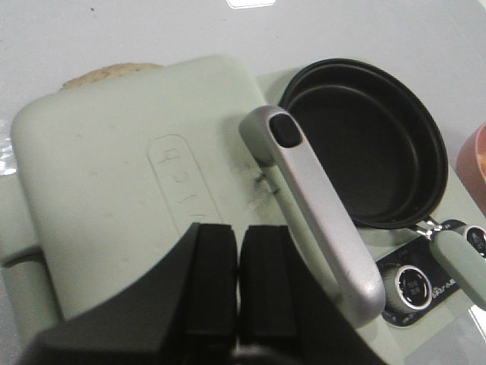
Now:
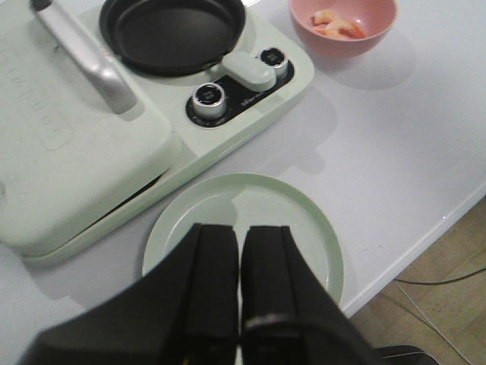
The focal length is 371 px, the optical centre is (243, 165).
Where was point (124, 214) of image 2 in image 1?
out of view
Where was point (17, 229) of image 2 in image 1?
out of view
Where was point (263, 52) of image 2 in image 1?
[468, 230]
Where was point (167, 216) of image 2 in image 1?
out of view
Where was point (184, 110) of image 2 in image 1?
hidden
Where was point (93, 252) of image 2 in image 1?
out of view
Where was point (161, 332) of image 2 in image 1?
on the gripper
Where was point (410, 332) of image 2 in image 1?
out of view
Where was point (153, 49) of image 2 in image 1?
hidden
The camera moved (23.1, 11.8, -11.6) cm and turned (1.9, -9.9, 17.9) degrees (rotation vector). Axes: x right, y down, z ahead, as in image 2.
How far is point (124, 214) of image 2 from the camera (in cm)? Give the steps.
In image 1: out of view, so can't triangulate
Depth ≈ 33.8 cm
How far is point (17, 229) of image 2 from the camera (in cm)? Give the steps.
In image 1: out of view, so can't triangulate
Depth ≈ 28.6 cm
